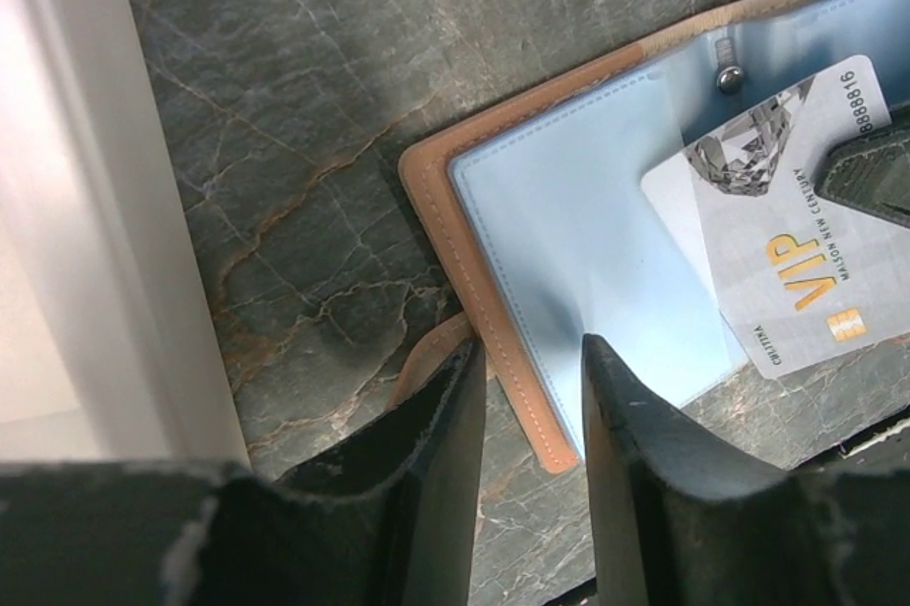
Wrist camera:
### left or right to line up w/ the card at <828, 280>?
Right, I think.

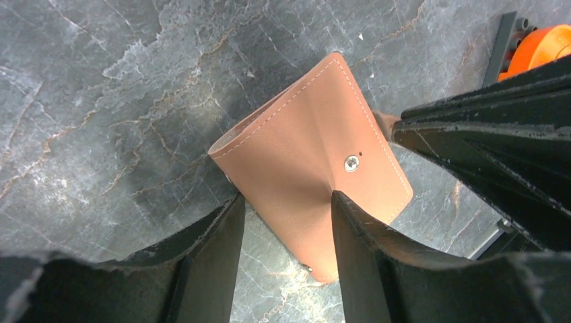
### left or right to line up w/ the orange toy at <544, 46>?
Right, I think.

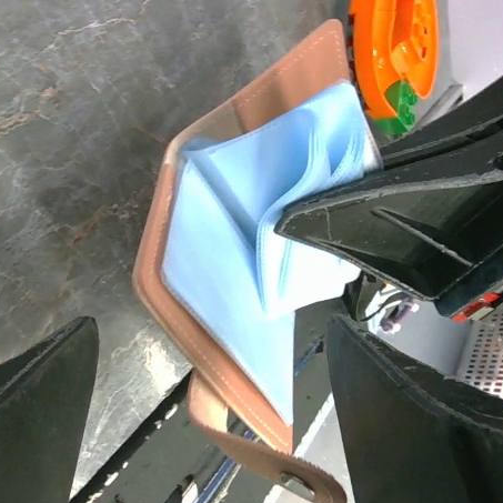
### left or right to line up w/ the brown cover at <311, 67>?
Right, I think.

